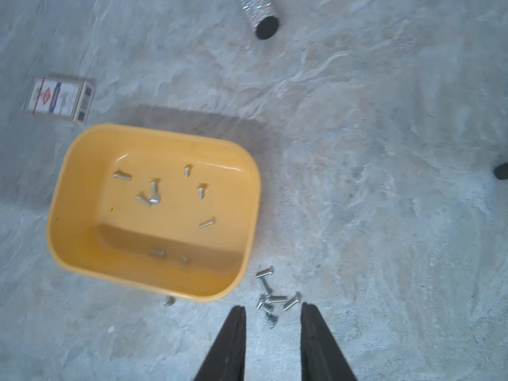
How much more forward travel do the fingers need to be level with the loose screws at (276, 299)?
0.150 meters ahead.
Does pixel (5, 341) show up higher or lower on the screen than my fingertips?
Pixel (5, 341) is lower in the photo.
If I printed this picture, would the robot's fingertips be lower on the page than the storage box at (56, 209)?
Yes.
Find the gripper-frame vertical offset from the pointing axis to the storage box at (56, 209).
Shift 0.086 meters down.
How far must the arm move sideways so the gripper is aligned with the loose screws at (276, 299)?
Approximately 0.003 meters to the right.
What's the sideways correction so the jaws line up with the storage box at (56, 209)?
0.279 meters to the left, more or less.
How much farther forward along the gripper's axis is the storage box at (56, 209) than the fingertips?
It's 0.197 meters.
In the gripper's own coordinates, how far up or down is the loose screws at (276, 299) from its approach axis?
Shift 0.180 meters down.
